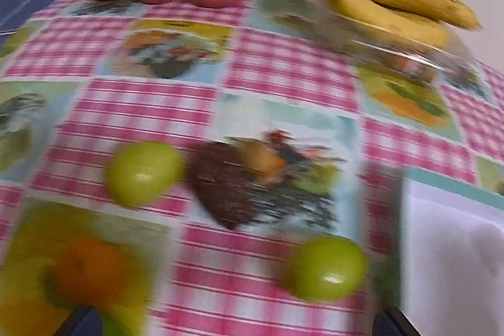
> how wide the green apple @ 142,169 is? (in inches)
1.9 in
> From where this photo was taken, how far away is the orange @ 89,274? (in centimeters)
15.4 cm
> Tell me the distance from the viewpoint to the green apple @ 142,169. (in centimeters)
18.5 cm
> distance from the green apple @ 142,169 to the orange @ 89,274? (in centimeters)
6.8 cm
